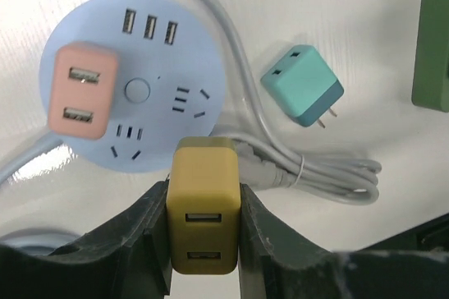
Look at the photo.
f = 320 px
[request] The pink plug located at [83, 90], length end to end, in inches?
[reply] about 1.6 inches
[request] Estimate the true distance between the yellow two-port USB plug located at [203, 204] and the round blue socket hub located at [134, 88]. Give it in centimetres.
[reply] about 10.6 centimetres
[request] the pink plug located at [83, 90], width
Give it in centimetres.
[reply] about 2.5 centimetres
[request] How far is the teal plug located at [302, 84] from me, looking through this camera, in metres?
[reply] about 0.220 metres
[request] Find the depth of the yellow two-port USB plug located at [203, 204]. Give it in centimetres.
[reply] about 10.9 centimetres
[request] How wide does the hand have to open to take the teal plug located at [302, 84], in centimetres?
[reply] about 5.0 centimetres
